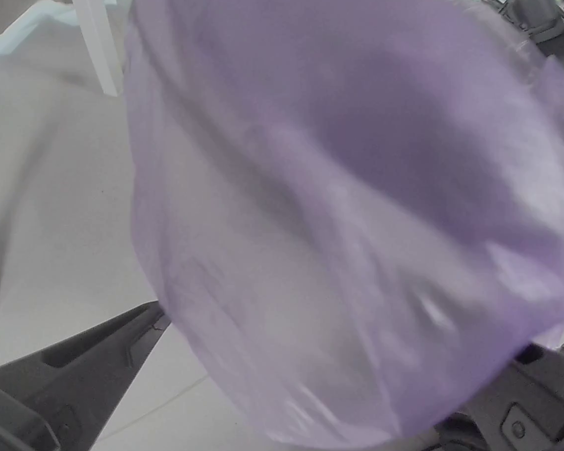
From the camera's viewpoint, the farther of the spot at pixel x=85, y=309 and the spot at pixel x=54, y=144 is the spot at pixel x=54, y=144.
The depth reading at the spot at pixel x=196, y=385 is 22.5 cm.
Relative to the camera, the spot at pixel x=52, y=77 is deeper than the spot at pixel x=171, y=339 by 4.1 cm.
